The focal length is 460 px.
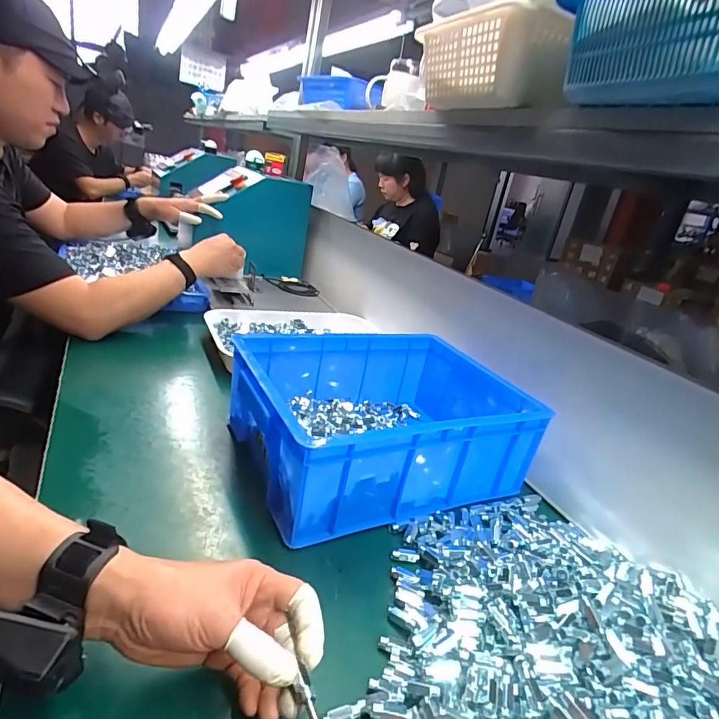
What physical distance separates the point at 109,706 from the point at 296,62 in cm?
257.4

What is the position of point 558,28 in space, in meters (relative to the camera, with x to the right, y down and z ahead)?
(0.207, -0.345, 0.481)

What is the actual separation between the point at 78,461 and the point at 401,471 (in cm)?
35.7

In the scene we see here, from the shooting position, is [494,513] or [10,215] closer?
[494,513]

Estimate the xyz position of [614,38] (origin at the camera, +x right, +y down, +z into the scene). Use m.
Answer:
(0.218, -0.274, 0.394)

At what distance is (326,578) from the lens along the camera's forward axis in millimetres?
443

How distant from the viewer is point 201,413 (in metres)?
0.652

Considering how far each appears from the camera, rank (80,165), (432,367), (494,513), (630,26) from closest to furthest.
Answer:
(630,26), (494,513), (432,367), (80,165)

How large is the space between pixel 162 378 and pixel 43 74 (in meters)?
0.571

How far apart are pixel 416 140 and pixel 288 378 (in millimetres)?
414

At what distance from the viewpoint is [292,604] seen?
0.328 meters

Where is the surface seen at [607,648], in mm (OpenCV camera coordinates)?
(196, 228, 365)

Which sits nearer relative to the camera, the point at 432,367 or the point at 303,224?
the point at 432,367

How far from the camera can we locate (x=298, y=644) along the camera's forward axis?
30.5cm

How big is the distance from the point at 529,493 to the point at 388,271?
536 mm

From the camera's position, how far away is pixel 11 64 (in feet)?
2.514

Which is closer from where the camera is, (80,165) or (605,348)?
(605,348)

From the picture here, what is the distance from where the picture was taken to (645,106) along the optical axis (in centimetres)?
39.5

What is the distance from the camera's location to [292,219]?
132.5 centimetres

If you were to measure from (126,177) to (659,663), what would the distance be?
7.896 ft

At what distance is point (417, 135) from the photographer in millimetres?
707

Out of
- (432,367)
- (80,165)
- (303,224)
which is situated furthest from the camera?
(80,165)

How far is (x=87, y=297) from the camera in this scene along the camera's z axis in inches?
29.38
